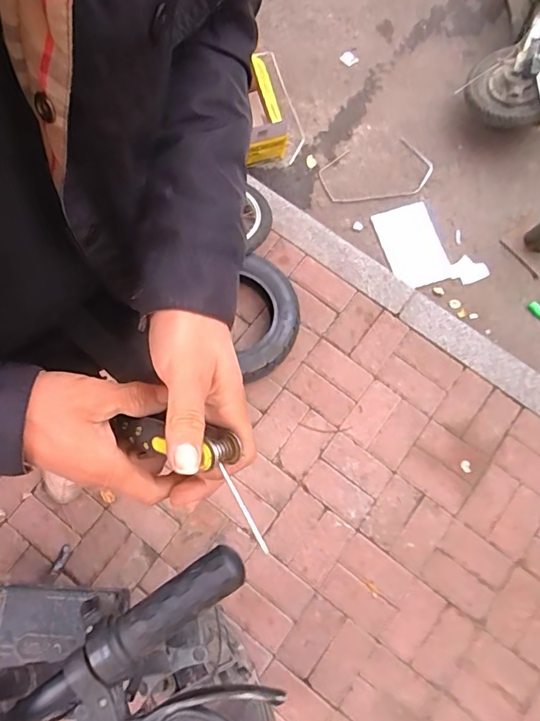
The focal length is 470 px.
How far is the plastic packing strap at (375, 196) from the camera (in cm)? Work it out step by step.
Edge pixels: (321, 186), (433, 162)
Physical size ≈ 42.0 cm
Size in the image = √((433 - 321)² + (186 - 162)²) = 115 px
Depth = focal length × physical size / size in the image = 470 × 42.0 / 115 = 171.7 cm
